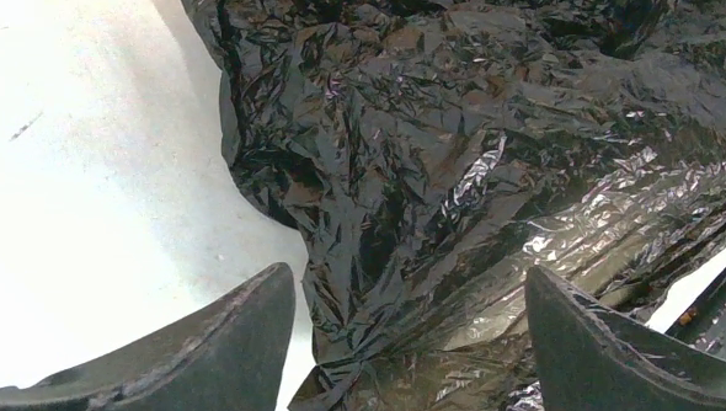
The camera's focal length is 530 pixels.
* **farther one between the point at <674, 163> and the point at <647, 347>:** the point at <674, 163>
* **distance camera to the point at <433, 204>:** 15.7 cm
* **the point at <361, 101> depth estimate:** 18.4 cm
